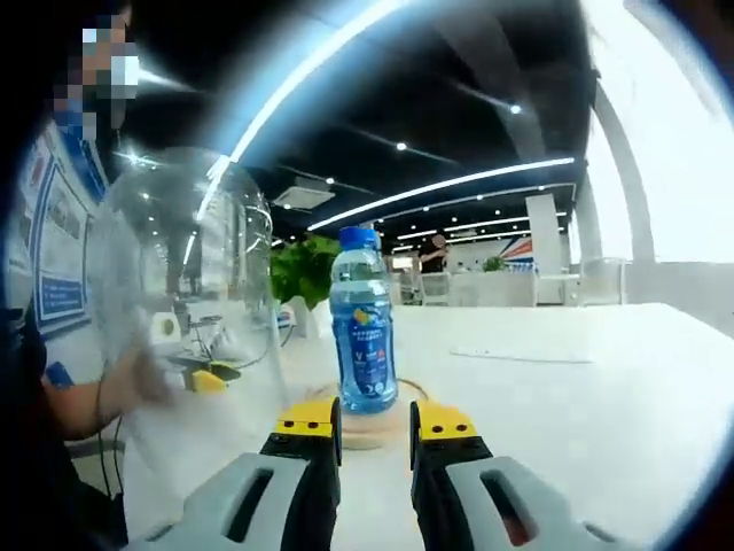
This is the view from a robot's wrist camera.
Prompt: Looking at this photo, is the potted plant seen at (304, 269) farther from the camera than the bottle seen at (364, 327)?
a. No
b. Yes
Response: b

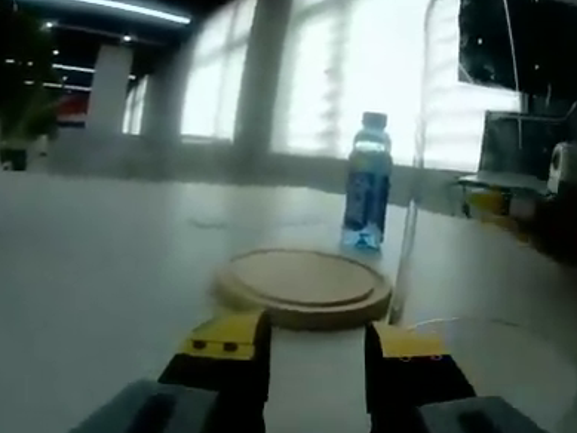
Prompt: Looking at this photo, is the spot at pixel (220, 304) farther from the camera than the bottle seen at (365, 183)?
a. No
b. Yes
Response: a

